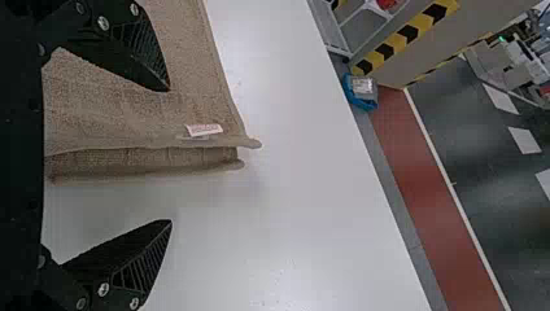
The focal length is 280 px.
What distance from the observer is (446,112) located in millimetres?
3478

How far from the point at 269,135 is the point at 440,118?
137.36 inches

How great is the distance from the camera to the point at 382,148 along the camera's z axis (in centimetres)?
217.3

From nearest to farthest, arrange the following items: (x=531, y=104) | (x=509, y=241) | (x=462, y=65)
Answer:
(x=509, y=241) → (x=462, y=65) → (x=531, y=104)

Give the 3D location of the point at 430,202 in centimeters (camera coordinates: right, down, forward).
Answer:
(125.8, 40.5, 233.7)

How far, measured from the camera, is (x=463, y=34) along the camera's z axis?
6.766 ft

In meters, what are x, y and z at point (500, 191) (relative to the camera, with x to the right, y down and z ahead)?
(2.758, 0.461, 3.484)

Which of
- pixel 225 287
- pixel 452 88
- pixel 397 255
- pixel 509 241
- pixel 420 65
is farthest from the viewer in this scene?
pixel 452 88

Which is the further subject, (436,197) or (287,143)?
(436,197)

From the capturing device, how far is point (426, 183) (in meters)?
2.409

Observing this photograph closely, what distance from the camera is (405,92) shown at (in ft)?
9.492

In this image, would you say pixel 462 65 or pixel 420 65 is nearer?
pixel 420 65

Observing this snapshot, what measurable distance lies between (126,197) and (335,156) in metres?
0.244

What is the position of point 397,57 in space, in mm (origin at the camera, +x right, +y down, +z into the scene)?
(902, -738, 2137)

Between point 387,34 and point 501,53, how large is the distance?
17.137 feet

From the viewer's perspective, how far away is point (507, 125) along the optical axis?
17.503 feet

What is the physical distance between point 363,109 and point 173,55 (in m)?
2.065

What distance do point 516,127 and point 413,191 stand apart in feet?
17.164

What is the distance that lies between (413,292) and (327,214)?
15.2 cm

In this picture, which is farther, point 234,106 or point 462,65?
point 462,65

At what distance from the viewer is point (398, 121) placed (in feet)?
8.355

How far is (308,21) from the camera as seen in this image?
18.05 inches

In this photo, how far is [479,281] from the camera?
7.640 ft
